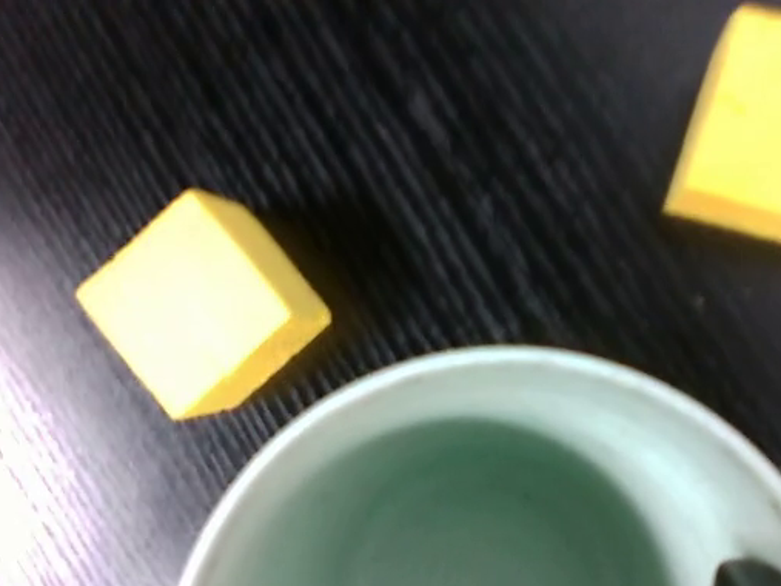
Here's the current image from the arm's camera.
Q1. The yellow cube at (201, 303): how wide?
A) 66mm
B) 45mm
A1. B

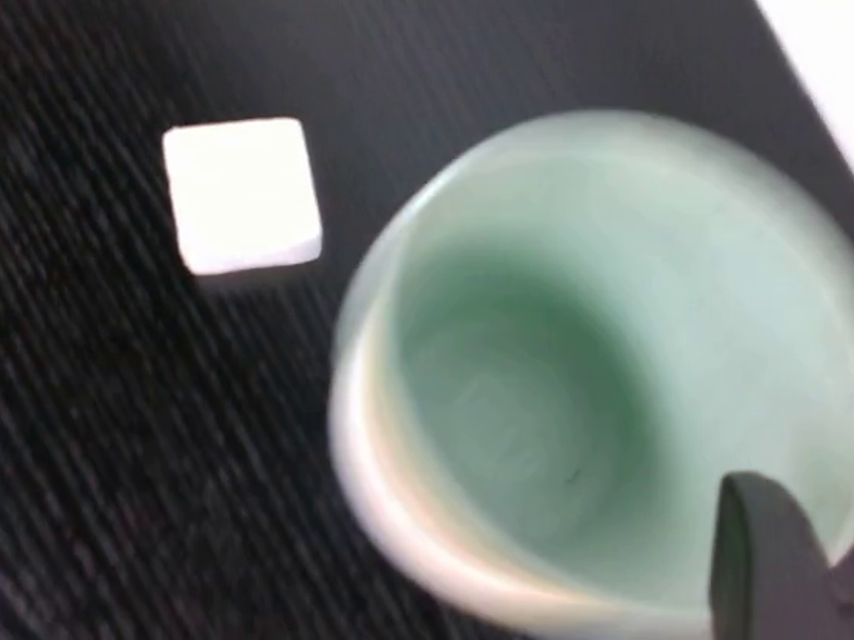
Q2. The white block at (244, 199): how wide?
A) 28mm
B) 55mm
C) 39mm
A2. C

